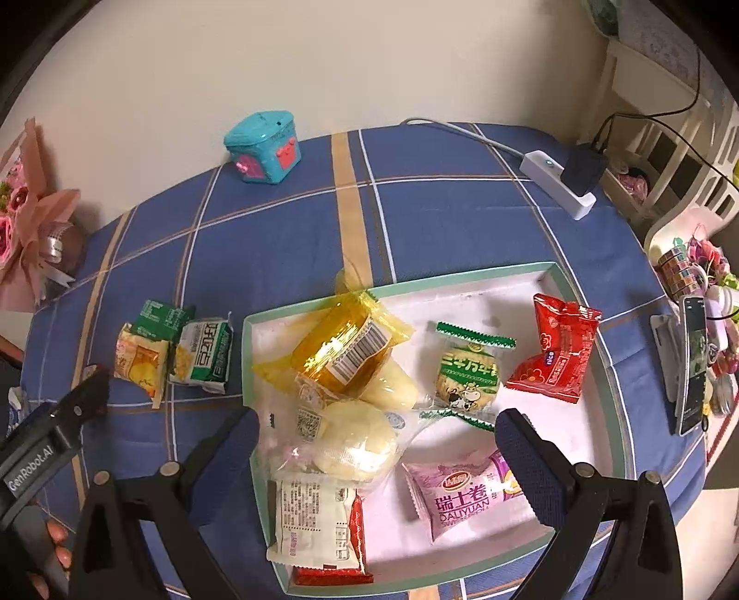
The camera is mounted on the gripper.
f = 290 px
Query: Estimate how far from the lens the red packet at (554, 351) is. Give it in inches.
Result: The distance between the lens and the red packet at (554, 351) is 7.1 inches.
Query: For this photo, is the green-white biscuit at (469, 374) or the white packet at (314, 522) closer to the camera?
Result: Of the white packet at (314, 522) and the green-white biscuit at (469, 374), the one nearer the lens is the white packet.
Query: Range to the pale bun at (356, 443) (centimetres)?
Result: The camera sees the pale bun at (356, 443) at a depth of 15.0 centimetres.
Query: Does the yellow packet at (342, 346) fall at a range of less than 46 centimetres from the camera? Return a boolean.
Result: True
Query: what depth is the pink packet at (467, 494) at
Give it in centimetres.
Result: From the viewpoint of this photo, the pink packet at (467, 494) is 15.1 centimetres away.
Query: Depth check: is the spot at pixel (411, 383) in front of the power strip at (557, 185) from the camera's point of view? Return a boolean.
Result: True
